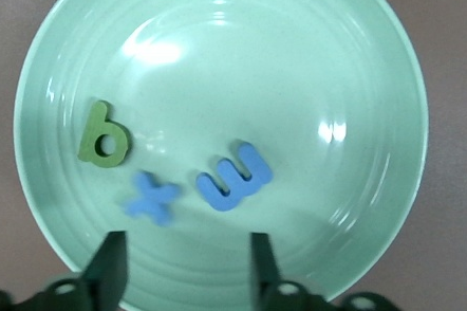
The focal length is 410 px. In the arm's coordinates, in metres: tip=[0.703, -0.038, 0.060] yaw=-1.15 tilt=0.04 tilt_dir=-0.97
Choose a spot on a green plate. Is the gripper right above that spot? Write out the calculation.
Green plate: at (222, 35)
Going straight down, the gripper lands at: (189, 219)
Gap right in the picture ≈ 0.019 m
Gap up in the picture ≈ 0.098 m
Picture right, in the arm's axes = (cos(yaw), sin(yaw)) = (cos(-1.15), sin(-1.15)) = (0.408, -0.913)
Picture up, in the arm's axes = (-sin(yaw), cos(yaw)) = (0.913, 0.408)
Move = gap right · picture right + gap up · picture up = 0.019 · (0.408, -0.913) + 0.098 · (0.913, 0.408) = (0.097, 0.023) m
Target = tip + move = (0.703, -0.038) + (0.097, 0.023) = (0.800, -0.015) m
Distance to move = √(0.097² + 0.023²) = 0.100 m
Lined up (within 0.02 m)? 0.100 ≥ 0.02, so no
